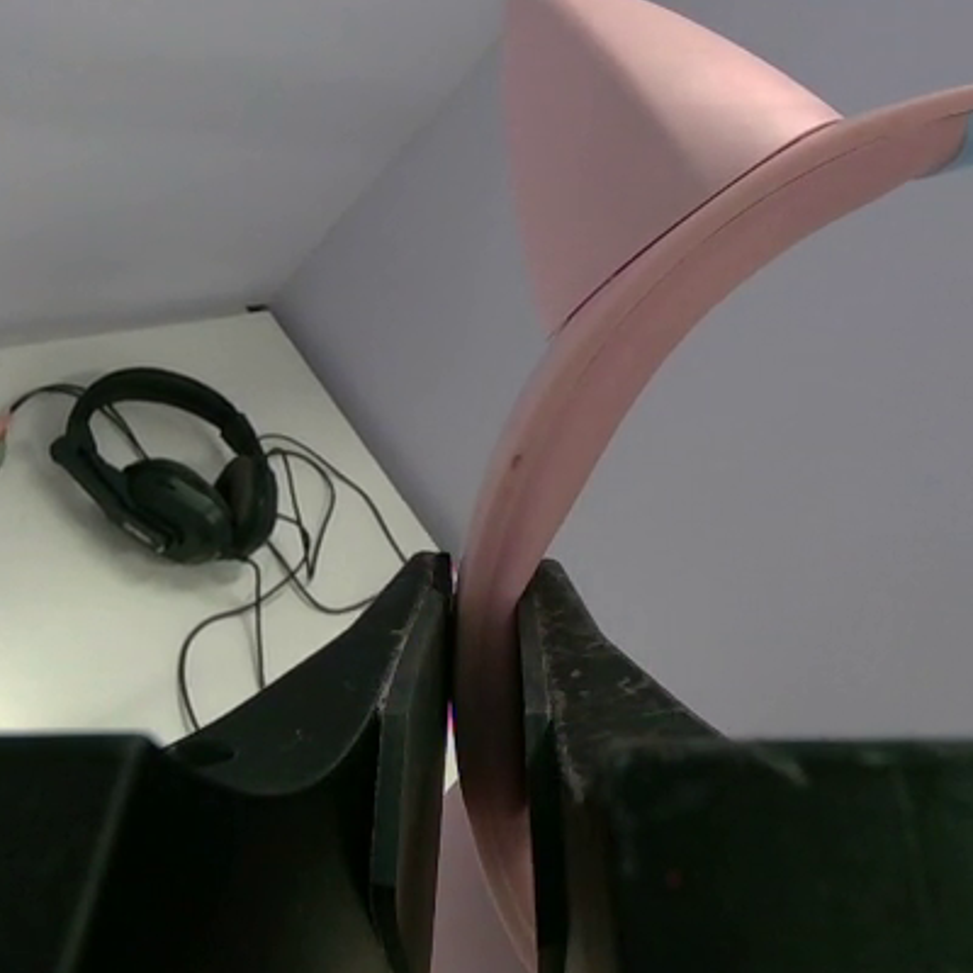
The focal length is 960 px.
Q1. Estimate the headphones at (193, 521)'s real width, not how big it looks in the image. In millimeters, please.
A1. Around 182 millimeters, I'd say.

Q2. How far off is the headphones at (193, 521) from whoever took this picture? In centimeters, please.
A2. I'd say 70.7 centimeters.

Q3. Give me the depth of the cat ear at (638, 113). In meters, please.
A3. The cat ear at (638, 113) sits about 0.125 meters away.

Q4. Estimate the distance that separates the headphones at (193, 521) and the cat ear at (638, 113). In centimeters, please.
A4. I get 64.3 centimeters.

